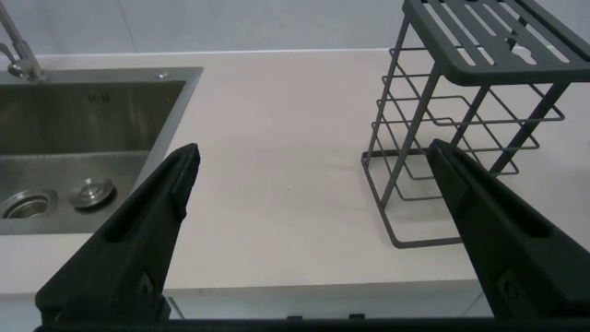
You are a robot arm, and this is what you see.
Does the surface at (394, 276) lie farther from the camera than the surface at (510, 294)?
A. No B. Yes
B
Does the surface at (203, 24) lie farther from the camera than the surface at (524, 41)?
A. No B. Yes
B
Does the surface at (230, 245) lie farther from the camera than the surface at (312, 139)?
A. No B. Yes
A
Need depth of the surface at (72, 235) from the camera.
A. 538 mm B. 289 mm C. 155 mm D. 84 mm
B
